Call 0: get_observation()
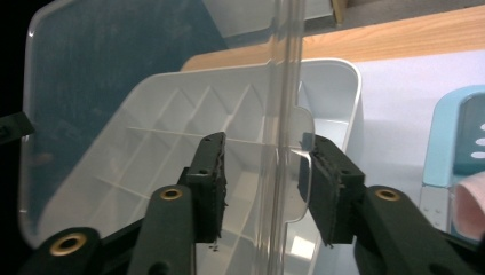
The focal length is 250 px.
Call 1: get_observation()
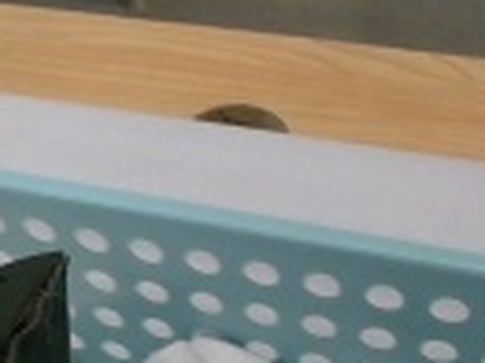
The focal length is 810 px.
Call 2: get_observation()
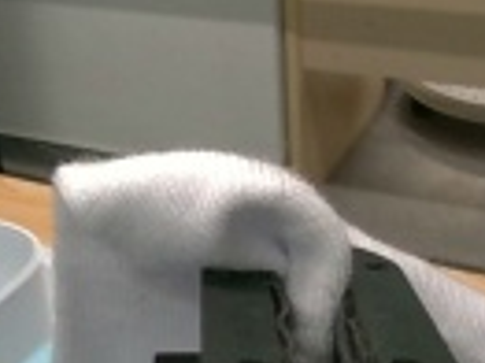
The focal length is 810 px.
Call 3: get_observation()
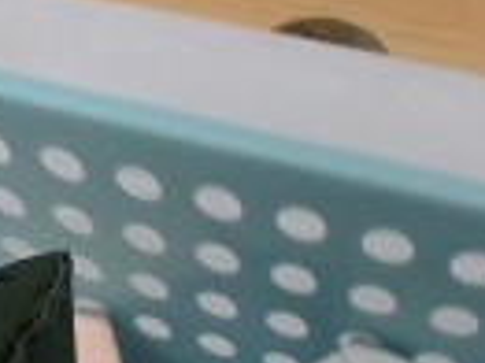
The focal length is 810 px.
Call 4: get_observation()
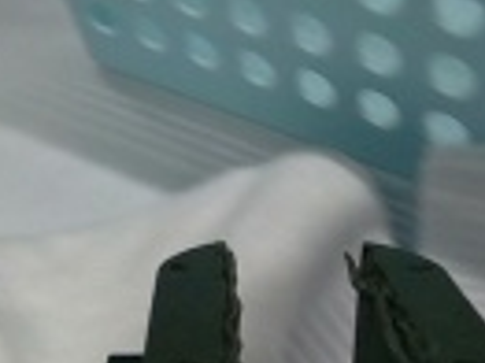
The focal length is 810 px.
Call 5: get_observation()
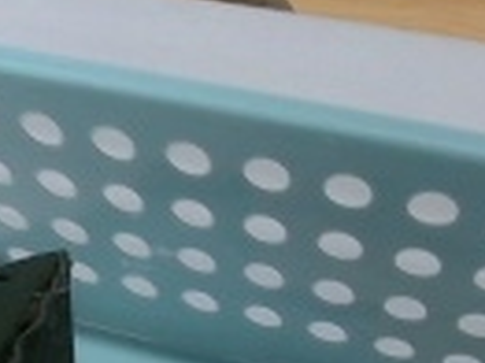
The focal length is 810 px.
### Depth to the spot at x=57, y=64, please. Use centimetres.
14.9 cm.

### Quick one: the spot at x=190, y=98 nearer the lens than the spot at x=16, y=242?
Yep.

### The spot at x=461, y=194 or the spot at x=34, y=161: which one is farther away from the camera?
The spot at x=34, y=161.

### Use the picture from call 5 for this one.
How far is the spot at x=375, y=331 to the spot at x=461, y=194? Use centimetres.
4.6 cm.

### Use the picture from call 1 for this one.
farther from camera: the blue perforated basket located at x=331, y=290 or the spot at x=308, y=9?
The spot at x=308, y=9.

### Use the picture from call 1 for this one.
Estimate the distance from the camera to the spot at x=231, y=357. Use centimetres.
20.8 cm.

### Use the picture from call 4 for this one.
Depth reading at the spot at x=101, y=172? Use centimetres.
20.0 cm.

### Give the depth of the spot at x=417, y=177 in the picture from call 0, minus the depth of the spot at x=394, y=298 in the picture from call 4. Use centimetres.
11.1 cm.

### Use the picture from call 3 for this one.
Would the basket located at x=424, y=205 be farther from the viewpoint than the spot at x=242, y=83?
Nope.

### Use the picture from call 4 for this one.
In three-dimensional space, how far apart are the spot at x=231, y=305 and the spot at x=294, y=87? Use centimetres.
9.6 cm.

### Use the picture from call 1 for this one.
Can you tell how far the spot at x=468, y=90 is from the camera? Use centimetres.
38.9 cm.

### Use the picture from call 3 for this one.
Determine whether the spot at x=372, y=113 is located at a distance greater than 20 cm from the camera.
Yep.

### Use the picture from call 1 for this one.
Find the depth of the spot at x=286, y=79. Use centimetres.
40.2 cm.

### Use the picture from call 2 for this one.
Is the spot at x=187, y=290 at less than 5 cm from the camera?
Nope.

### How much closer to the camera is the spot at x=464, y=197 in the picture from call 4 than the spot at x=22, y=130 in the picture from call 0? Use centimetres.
8.3 cm.

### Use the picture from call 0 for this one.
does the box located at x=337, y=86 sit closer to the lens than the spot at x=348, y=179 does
Nope.

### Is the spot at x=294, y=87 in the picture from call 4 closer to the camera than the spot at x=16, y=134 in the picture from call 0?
Yep.

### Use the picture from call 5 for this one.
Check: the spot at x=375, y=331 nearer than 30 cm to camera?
Yep.

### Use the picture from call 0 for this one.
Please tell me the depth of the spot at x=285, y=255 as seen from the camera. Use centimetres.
20.9 cm.

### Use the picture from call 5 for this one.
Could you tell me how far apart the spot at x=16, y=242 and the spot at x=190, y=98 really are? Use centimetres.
7.1 cm.

